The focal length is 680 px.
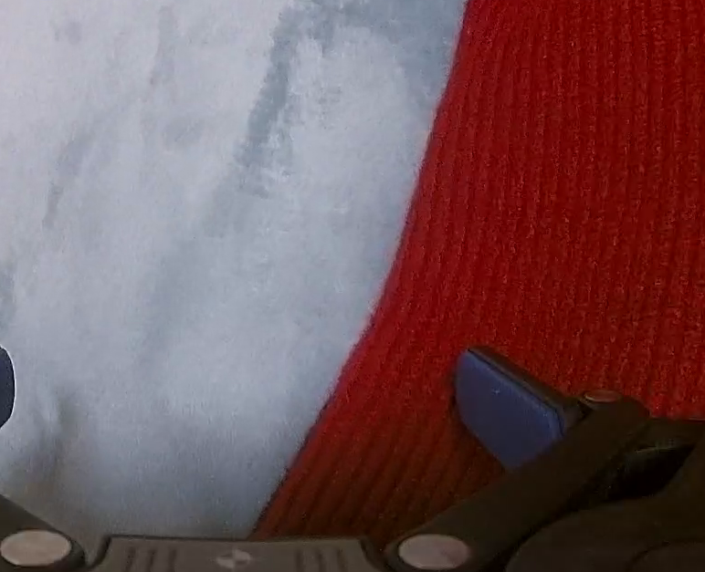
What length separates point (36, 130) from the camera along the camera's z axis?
0.738ft

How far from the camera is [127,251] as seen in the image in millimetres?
200

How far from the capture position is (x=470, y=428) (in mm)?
142

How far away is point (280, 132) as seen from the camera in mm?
211

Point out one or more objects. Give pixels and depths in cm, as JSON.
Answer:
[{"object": "red knit cardigan", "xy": [668, 144], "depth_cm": 16.0}, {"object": "blue bed cover", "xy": [166, 53], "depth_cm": 23.1}]

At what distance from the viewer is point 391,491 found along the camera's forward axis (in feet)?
0.507

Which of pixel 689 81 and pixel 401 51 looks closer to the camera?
pixel 689 81

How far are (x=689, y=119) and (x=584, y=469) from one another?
115 millimetres

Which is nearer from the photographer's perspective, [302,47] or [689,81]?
[689,81]

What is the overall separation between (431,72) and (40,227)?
0.457 feet

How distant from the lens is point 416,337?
0.562 feet

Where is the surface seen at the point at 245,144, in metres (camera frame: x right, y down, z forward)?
(-0.034, -0.045, 0.210)

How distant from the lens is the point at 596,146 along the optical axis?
0.167m

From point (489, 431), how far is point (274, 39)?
0.158m

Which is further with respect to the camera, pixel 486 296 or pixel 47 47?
pixel 47 47

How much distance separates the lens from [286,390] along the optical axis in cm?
17.7

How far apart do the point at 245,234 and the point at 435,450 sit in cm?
8.5

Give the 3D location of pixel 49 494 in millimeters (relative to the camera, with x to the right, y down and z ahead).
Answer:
(-81, 61, 170)
